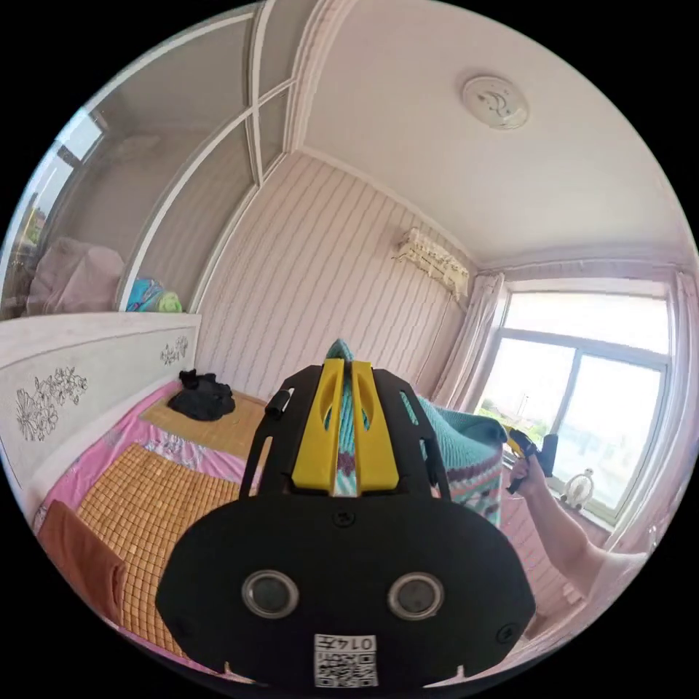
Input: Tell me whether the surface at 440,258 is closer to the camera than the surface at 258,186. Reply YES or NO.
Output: NO
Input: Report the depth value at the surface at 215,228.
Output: 160cm
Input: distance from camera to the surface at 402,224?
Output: 233cm
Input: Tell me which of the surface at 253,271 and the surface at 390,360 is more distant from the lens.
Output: The surface at 390,360
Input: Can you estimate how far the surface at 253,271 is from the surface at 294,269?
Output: 44cm
